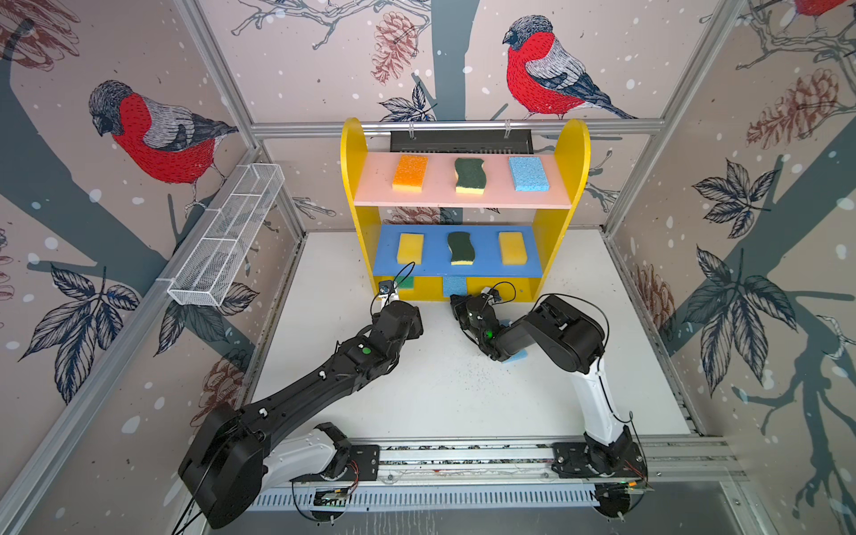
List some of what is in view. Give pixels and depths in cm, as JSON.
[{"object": "yellow sponge front", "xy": [514, 250], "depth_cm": 96.2}]
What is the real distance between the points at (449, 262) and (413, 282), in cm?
16.9
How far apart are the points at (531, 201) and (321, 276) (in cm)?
74.1
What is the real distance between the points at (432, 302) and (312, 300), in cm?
38.7
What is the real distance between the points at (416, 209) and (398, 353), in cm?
68.3
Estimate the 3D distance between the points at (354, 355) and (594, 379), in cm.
43.6
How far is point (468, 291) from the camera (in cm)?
103.8
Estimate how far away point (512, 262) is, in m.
0.940
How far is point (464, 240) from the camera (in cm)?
97.8
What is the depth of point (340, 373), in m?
0.531
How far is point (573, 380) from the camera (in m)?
0.590
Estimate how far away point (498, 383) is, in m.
0.865
